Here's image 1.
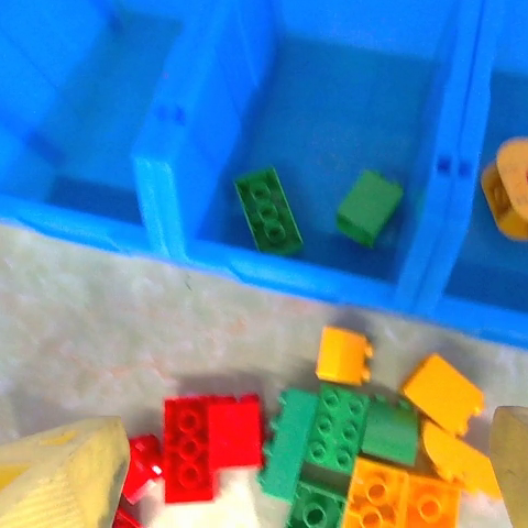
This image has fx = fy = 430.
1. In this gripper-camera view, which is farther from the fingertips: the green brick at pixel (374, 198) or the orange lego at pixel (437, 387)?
green brick
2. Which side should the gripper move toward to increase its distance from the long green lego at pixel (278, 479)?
right
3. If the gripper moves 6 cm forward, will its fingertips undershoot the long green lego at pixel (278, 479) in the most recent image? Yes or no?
yes
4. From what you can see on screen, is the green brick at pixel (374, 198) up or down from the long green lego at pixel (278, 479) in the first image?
up
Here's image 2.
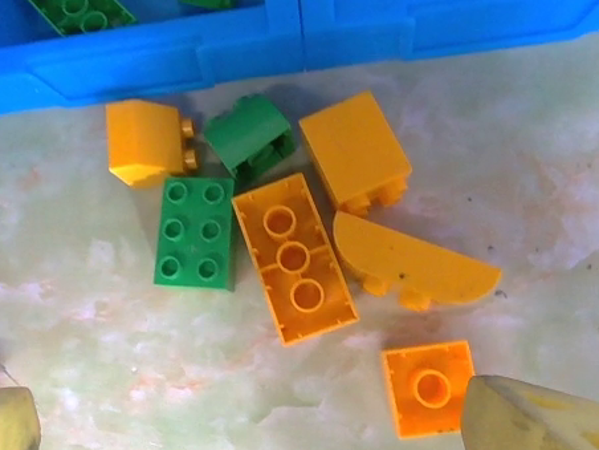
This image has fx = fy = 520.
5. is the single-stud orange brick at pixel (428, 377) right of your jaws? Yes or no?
yes
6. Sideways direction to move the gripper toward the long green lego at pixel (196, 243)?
left
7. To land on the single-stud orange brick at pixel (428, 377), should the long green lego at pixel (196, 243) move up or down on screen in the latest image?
down
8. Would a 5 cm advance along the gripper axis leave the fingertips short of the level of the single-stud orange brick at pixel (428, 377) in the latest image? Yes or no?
yes
